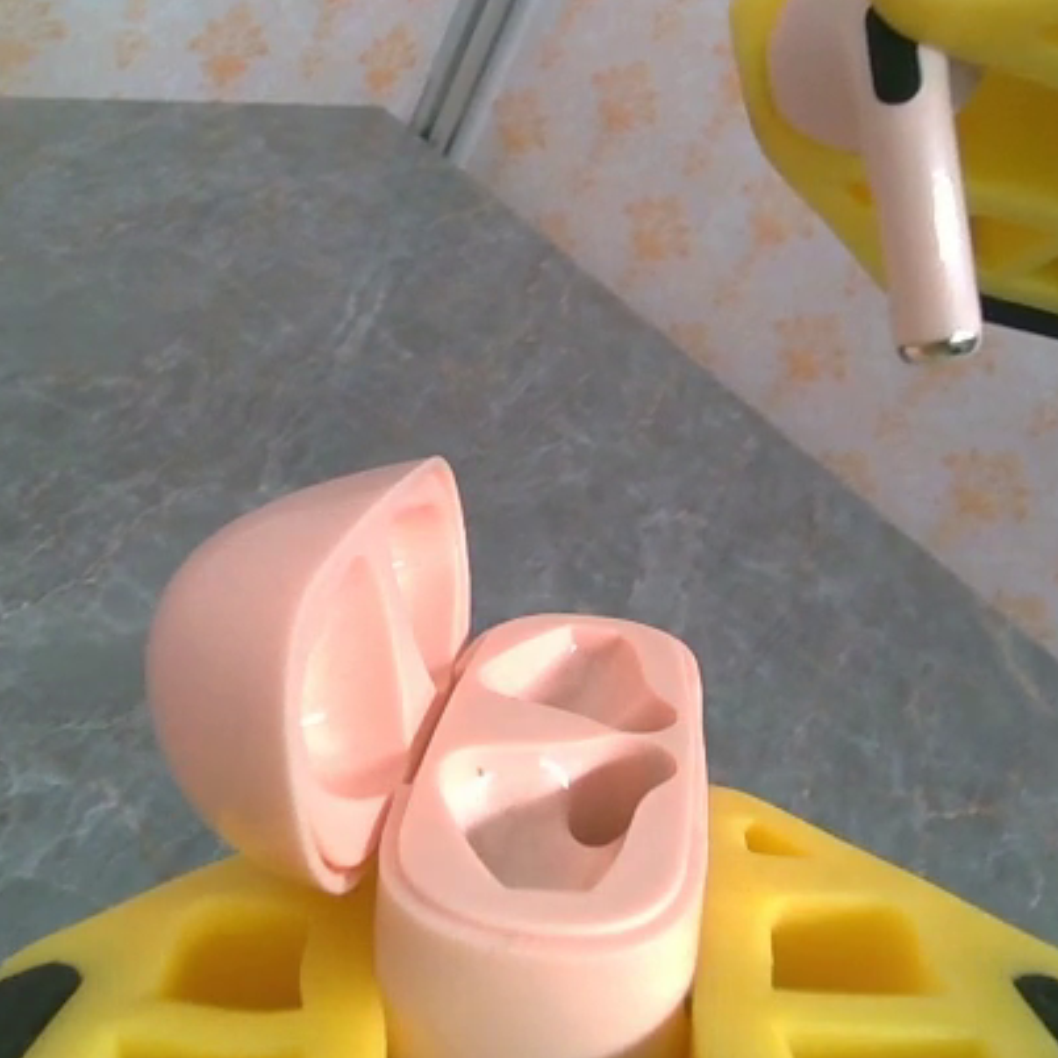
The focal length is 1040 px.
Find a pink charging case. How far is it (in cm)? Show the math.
Pixel: (546, 854)
Edge pixels: (177, 779), (706, 779)
Size in pixels = 706 - 177 = 529 px
Real size: about 3.6 cm
Depth = focal length * real size / size in pixels = 1040 * 3.6 / 529 = 7.1 cm
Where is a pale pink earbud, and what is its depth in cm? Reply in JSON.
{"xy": [914, 182], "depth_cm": 6.9}
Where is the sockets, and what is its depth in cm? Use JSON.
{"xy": [580, 748], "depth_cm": 7.5}
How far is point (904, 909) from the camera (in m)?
0.068
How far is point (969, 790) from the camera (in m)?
0.468
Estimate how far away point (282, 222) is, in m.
0.576
